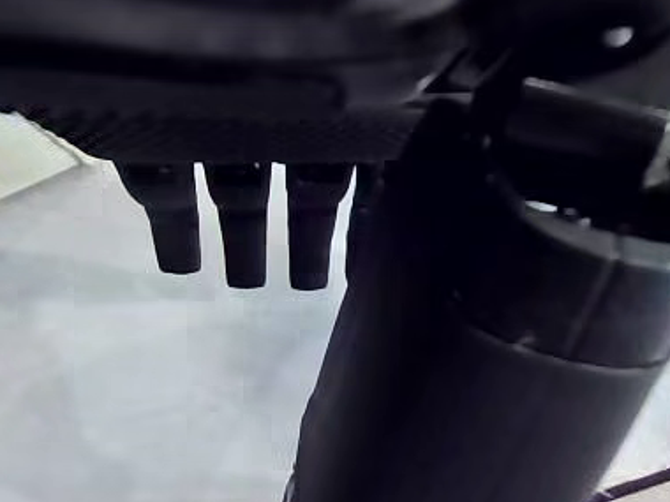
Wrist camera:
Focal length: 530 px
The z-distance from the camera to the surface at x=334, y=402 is 6.3 cm.
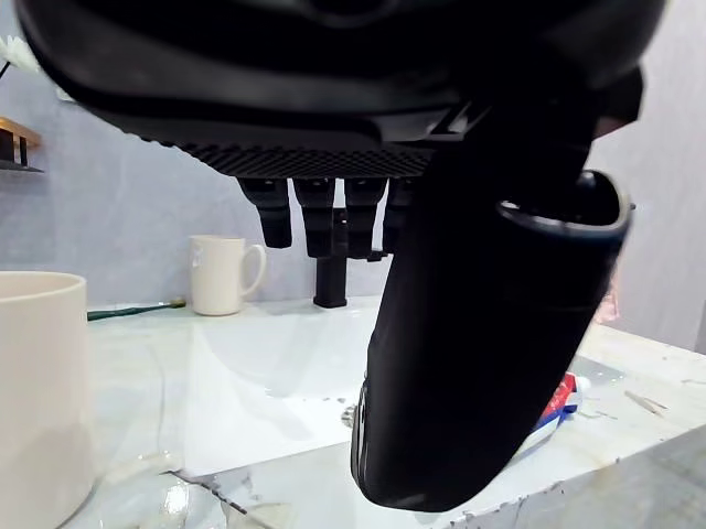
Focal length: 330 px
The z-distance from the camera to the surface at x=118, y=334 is 44.5 cm.
